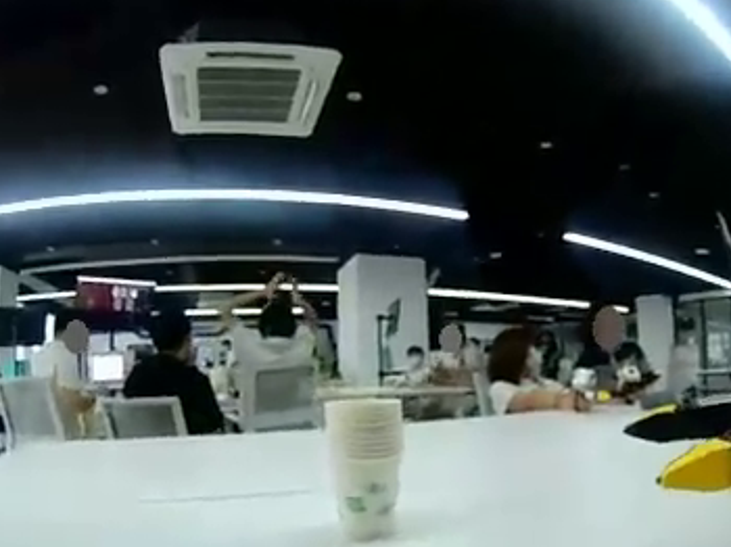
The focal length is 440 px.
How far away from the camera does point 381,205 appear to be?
14.824 ft

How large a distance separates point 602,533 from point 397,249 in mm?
5695

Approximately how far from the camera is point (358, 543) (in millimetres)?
342

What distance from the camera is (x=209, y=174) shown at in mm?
3789

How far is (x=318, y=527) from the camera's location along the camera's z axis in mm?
392

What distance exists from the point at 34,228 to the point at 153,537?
19.241 ft

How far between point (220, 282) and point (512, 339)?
5006 millimetres

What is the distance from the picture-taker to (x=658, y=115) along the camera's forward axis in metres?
2.56

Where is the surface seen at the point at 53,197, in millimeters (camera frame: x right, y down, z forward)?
(-3061, -967, 3592)

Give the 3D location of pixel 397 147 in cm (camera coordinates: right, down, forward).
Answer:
(24.2, -102.8, 347.4)

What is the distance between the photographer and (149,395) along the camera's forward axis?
79.22 inches

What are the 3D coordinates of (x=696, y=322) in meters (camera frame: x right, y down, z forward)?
(4.352, 0.374, 4.680)

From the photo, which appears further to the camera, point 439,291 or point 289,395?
point 439,291

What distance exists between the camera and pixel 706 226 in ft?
13.17

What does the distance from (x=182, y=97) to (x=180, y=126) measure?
374 mm

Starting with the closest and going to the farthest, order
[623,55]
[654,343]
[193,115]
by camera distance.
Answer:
[623,55]
[193,115]
[654,343]

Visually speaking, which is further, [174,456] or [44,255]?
[44,255]

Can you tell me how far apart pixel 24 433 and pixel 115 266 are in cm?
464.5

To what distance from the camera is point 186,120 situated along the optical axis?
8.838 ft

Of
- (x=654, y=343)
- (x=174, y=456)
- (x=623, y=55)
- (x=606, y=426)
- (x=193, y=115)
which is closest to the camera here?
(x=174, y=456)

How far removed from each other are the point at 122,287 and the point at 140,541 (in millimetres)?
3026

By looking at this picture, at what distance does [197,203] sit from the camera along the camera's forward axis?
450.0 cm
